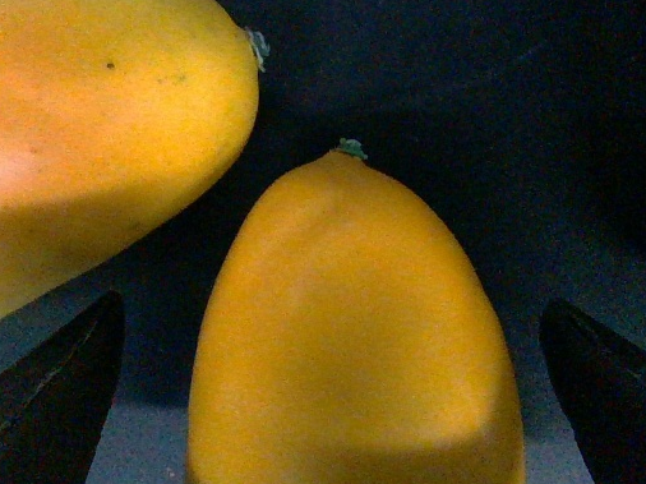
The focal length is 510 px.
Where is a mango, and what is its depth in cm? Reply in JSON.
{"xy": [354, 349], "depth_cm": 7.3}
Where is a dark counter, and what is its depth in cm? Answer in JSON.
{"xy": [456, 41], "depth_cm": 12.3}
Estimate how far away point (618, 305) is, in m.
0.12
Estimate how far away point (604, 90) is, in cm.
12.2
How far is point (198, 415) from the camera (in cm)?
7.9
